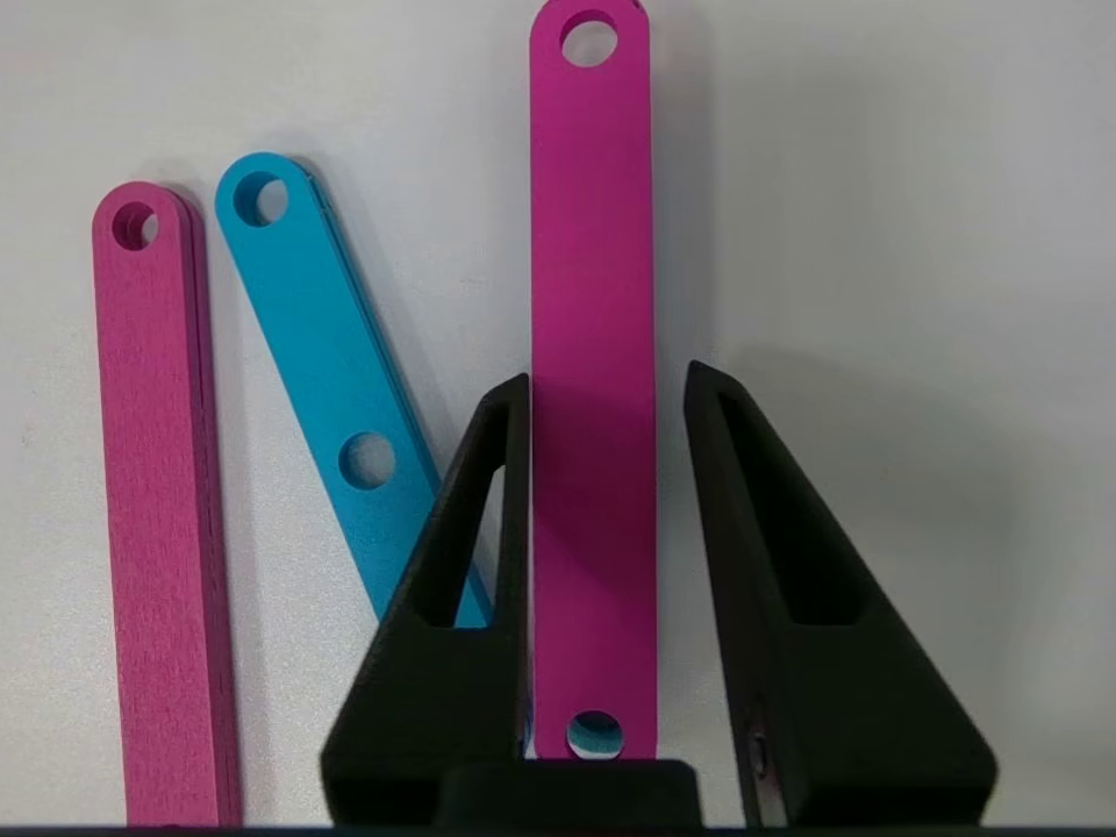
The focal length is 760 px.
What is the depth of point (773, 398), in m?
0.130
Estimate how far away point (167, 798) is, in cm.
13.3
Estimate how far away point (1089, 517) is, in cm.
12.3
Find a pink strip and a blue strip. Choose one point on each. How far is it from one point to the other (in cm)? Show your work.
Pink strip: at (158, 513), depth ≈ 13.5 cm
Blue strip: at (322, 384), depth ≈ 13.2 cm
Difference across the image ≈ 3.8 cm
Depth difference = 13.5 − 13.2 = 0.3 cm
Total distance = √(difference across the image² + depth difference²) = √(3.8² + 0.3²) = 3.8 cm
